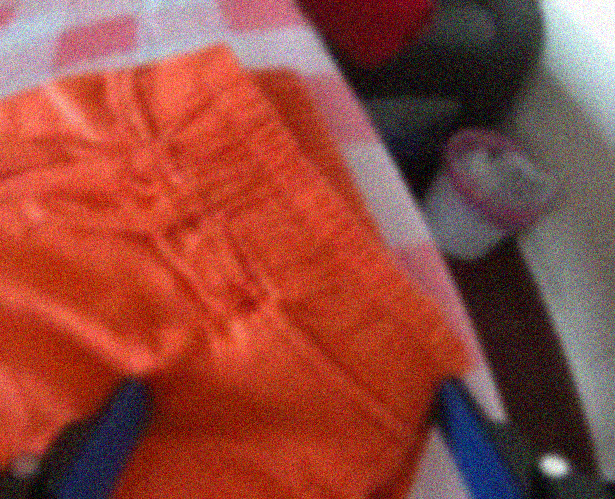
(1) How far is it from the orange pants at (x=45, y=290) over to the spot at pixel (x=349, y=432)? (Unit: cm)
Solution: Looks like 10.1 cm.
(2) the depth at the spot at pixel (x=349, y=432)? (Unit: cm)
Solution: It's 9.8 cm away.
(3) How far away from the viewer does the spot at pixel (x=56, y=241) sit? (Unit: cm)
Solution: Depth: 11.5 cm.
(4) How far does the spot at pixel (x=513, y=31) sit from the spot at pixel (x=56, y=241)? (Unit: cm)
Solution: 83.4 cm
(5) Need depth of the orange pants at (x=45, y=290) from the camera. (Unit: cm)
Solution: The camera is 10.6 cm from the orange pants at (x=45, y=290).
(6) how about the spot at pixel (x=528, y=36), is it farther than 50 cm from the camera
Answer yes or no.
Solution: Yes
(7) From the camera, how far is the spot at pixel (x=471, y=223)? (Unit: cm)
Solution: Maybe 76.9 cm.
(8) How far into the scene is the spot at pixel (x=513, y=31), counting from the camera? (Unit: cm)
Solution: 63.2 cm, roughly.
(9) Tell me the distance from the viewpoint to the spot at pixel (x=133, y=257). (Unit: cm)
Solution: I'd estimate 11.7 cm.
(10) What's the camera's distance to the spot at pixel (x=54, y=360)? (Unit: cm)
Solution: 9.9 cm from the camera.
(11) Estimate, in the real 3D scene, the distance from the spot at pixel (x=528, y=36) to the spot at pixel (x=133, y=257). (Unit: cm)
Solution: approx 85.6 cm
